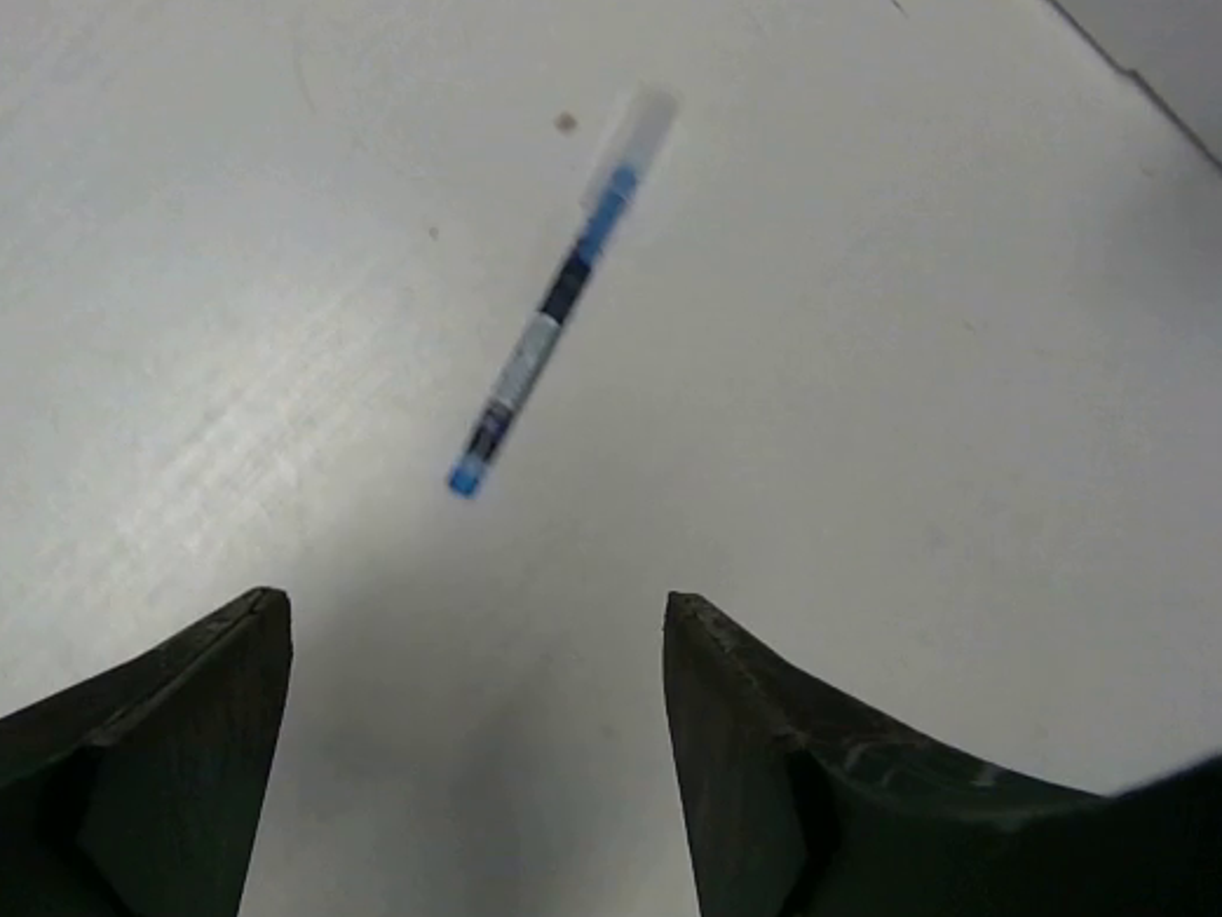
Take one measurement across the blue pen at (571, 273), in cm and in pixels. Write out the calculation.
True size: about 14.4 cm
Opposite edges: (462, 493), (663, 92)
Size in the image = sqrt((663 - 462)^2 + (493 - 92)^2) = 449 px
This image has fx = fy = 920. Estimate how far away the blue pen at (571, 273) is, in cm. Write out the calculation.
Distance from the camera = focal length * true size / size in the image = 920 * 14.4 / 449 = 29.5 cm
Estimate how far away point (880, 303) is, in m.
0.304
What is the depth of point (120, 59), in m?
0.259
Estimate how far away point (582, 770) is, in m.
0.276
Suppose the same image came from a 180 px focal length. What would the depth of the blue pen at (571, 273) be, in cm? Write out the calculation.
Distance from the camera = focal length * true size / size in the image = 180 * 14.4 / 449 = 5.8 cm
